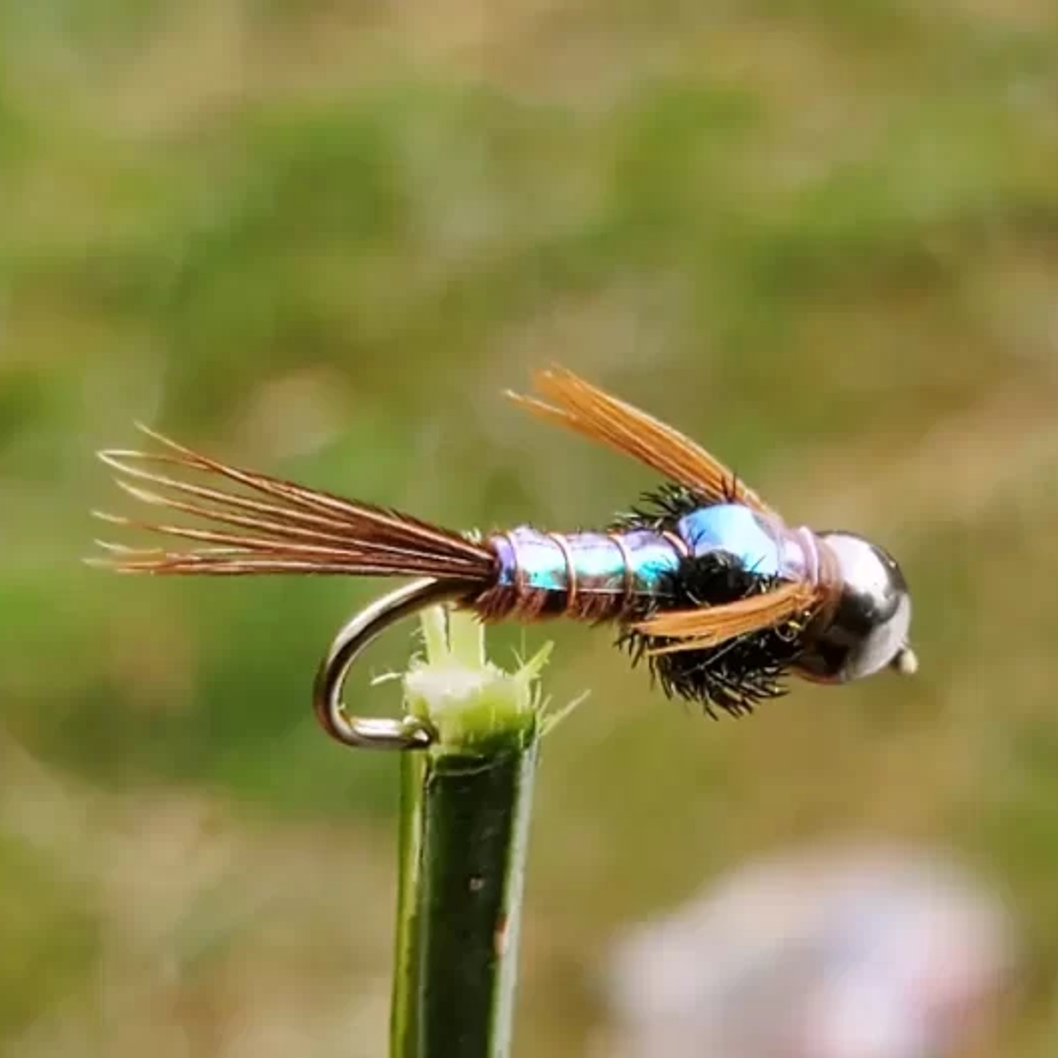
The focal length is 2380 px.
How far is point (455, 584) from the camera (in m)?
0.044
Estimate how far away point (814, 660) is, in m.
0.050
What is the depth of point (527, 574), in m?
0.045
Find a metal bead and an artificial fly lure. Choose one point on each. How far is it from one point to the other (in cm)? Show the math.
Metal bead: at (862, 616), depth ≈ 5.0 cm
Artificial fly lure: at (620, 574), depth ≈ 4.6 cm
Gap in the image plane ≈ 0.5 cm
Depth gap = 5.0 − 4.6 = 0.4 cm
Straight-line distance = √(gap in the image plane² + depth gap²) = √(0.5² + 0.4²) = 0.6 cm
